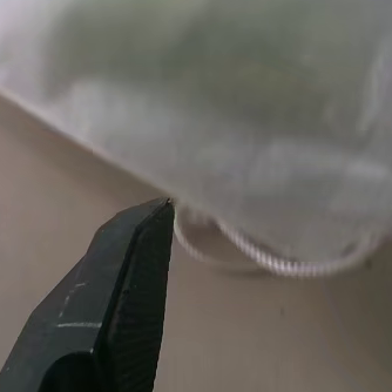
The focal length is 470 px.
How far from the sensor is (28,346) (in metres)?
0.064

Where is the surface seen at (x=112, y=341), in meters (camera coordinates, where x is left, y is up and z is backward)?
(0.011, -0.019, -0.063)

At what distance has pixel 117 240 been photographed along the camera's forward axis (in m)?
0.079

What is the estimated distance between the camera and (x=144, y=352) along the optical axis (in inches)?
2.98

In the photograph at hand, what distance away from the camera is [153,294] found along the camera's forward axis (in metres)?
0.081

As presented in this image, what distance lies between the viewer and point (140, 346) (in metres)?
0.074

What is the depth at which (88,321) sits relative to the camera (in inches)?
2.52

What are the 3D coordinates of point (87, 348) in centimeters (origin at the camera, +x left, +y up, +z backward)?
(1.4, -1.9, -6.0)

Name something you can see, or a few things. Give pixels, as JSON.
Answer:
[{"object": "towel", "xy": [220, 39]}, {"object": "white cord", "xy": [255, 255]}]

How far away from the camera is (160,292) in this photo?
0.087m

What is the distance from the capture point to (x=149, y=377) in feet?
0.256
